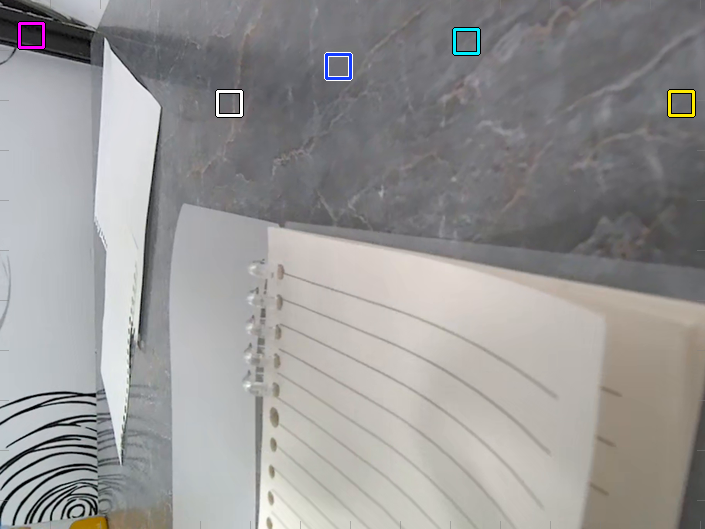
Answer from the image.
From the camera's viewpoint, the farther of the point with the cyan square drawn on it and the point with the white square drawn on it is the point with the white square drawn on it.
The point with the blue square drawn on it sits 163 mm from the camera.
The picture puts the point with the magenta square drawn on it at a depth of 669 mm.
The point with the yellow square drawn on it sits 74 mm from the camera.
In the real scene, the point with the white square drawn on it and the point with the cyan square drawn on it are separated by 154 mm, point to point.
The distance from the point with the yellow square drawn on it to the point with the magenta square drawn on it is 752 mm.
